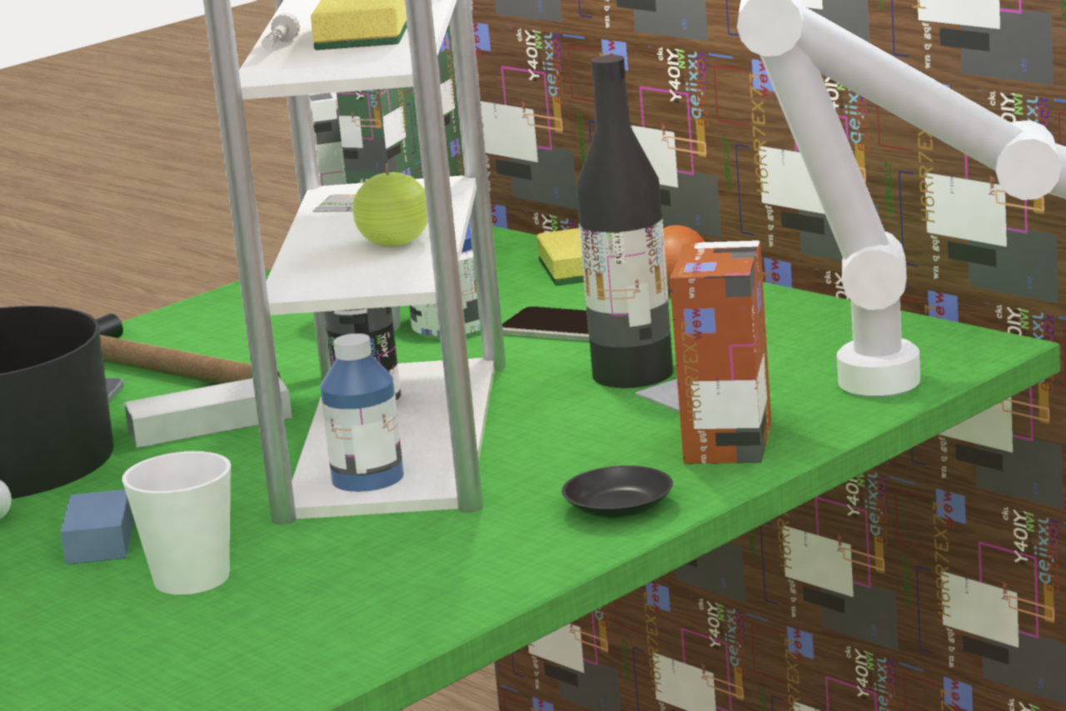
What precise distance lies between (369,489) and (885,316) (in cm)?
48.7

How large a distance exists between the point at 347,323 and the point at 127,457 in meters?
0.232

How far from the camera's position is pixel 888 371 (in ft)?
7.681

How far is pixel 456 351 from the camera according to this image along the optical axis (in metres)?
2.141

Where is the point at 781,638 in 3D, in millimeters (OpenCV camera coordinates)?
(271, 309, 2886)

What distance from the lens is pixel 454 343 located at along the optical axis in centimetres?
213.9

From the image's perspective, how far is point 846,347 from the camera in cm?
238.3

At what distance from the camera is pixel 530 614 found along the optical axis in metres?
2.004

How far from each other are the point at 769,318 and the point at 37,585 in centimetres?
81.0

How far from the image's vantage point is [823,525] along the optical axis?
2789 millimetres

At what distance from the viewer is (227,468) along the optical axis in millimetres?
2077

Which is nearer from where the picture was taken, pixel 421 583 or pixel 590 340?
pixel 421 583

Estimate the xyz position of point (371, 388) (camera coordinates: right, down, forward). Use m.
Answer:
(-0.135, 0.027, 2.200)

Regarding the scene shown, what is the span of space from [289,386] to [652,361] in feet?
1.162

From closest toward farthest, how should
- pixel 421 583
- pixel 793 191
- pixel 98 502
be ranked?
pixel 421 583, pixel 98 502, pixel 793 191

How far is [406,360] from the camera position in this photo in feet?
8.409

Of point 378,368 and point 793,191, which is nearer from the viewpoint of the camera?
point 378,368
